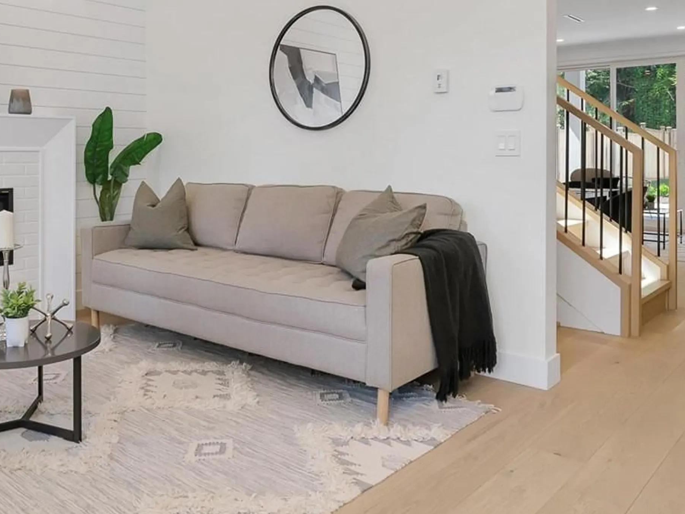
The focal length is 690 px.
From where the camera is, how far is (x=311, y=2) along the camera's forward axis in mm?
4025

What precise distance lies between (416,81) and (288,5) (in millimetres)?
1064

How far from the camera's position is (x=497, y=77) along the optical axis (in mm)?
3394

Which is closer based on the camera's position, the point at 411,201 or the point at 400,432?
the point at 400,432

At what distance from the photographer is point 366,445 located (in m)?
2.79

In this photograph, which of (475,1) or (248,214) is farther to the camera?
(248,214)

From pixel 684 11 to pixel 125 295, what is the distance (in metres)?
7.32

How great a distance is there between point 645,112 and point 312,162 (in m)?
7.77

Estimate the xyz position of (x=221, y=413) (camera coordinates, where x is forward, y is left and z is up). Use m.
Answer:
(3.04, 0.53, -0.65)

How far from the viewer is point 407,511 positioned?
7.61 feet

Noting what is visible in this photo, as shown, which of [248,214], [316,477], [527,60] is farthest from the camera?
[248,214]

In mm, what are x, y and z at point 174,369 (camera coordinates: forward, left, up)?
(3604, 886, -564)

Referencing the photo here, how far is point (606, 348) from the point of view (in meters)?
4.22

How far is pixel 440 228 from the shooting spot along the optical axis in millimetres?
3538

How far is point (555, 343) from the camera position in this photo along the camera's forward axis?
3.77 metres

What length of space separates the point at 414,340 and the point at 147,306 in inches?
63.3

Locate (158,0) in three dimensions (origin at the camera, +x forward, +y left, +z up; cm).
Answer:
(479, 138, 193)

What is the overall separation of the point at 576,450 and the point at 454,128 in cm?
160

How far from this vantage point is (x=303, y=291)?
318 cm

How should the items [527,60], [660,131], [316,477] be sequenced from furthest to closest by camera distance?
[660,131] → [527,60] → [316,477]

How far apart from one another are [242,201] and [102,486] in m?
2.26

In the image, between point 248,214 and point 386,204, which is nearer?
point 386,204

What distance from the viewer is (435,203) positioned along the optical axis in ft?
11.8
